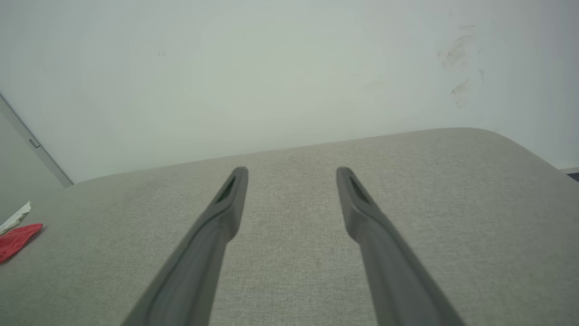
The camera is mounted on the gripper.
does the surface at [74, 47] exceed 10 inches in distance from the camera
Answer: yes
Which is further into the scene, the surface at [49, 93] or the surface at [282, 31]?
Answer: surface at [49, 93]
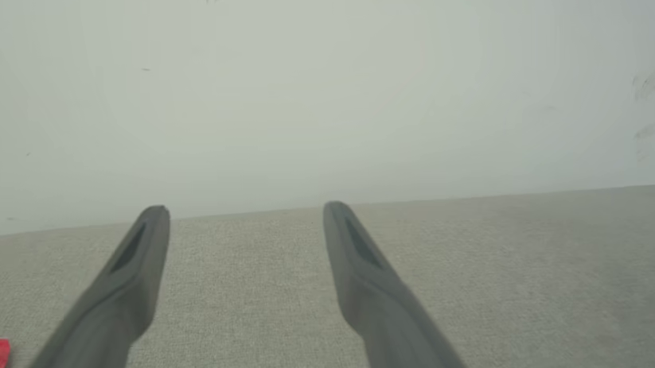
does the surface at [310, 157] exceed 60 inches in distance from the camera
Answer: no
Which is further into the scene, the surface at [307, 129] or the surface at [582, 129]?
Answer: surface at [582, 129]
